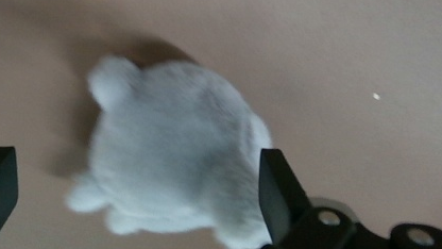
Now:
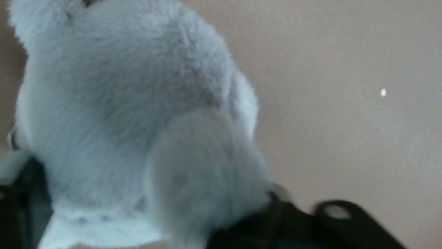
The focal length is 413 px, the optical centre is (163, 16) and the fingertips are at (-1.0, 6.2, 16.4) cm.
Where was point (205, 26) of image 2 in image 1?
[226, 87]
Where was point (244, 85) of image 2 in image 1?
[257, 123]
